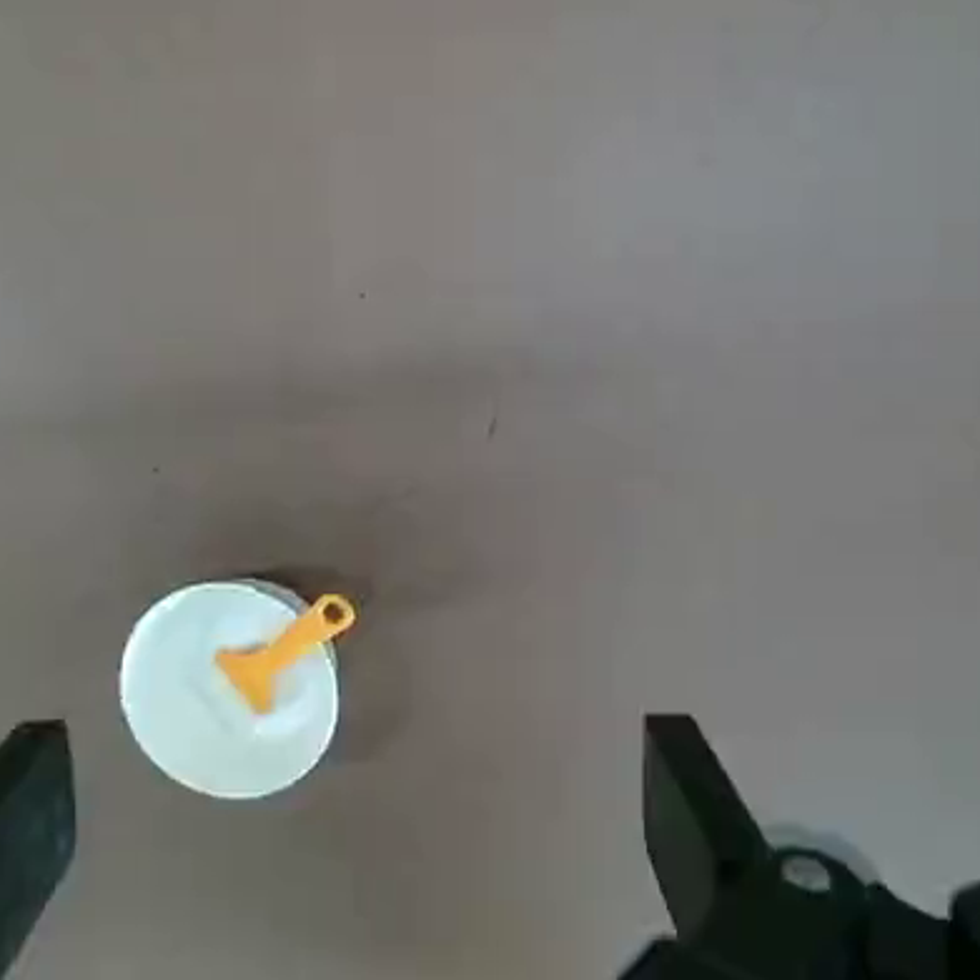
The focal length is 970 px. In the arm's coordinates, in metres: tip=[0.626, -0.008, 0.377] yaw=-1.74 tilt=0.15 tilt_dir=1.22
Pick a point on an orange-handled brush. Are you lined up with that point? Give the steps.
Orange-handled brush: at (284, 645)
Going straight down, the gripper lands at: (506, 422)
Gap right in the image ≈ -0.113 m
Gap up in the image ≈ -0.115 m
Image right, in the arm's axes = (cos(yaw), sin(yaw)) = (cos(-1.74), sin(-1.74)) = (-0.168, -0.986)
Image up, in the arm's axes = (-sin(yaw), cos(yaw)) = (0.986, -0.168)
Move = gap right × image right + gap up × image up = -0.113 × (-0.168, -0.986) + (-0.115) × (0.986, -0.168) = (-0.094, 0.131) m
New position = tip + move = (0.626, -0.008) + (-0.094, 0.131) = (0.532, 0.123) m
Distance to move = √((-0.094)² + 0.131²) = 0.161 m
Lined up (within 0.02 m)? 0.161 ≥ 0.02, so no
